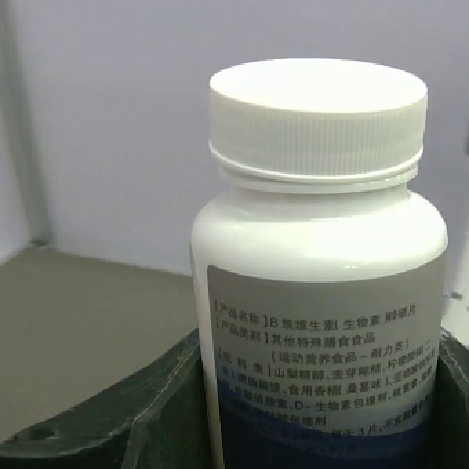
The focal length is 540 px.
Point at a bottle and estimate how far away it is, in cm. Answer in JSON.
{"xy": [317, 277], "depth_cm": 8.5}
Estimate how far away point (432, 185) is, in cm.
80.3
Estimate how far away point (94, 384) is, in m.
0.684
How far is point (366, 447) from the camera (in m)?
0.099
